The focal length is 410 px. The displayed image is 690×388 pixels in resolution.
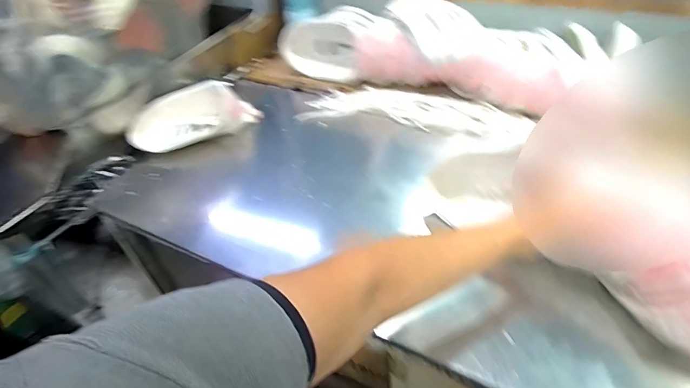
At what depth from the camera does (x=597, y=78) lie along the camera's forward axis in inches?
28.75

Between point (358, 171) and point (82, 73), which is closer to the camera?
point (82, 73)

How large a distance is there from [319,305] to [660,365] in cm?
41.3

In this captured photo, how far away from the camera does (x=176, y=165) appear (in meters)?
0.871

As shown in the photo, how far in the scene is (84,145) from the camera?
0.820m

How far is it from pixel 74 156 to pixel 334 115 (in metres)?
0.528

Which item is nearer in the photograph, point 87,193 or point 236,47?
point 87,193

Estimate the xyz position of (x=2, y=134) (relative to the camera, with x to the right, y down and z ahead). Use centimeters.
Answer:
(-104.5, -18.1, 125.1)

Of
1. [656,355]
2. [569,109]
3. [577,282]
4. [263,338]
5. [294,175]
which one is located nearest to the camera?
[263,338]

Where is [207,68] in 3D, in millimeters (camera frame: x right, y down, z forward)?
(-347, -317, 1037)

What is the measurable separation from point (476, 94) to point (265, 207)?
2.092ft

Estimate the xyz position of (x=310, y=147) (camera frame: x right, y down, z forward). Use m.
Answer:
(-0.089, -0.119, 1.042)

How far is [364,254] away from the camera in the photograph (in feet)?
1.291

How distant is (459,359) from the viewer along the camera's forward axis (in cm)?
48.9

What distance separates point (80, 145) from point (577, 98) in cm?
96.1

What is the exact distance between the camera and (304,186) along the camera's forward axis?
3.710 ft

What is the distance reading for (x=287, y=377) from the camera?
27.5 cm

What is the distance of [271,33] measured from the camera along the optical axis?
1128 mm

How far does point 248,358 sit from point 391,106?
0.695 meters

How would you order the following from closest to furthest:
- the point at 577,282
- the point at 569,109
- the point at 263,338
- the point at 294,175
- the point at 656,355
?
1. the point at 263,338
2. the point at 656,355
3. the point at 577,282
4. the point at 569,109
5. the point at 294,175

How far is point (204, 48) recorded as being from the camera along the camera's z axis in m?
0.985

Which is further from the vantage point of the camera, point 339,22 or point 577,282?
point 339,22

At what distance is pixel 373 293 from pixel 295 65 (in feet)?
2.675
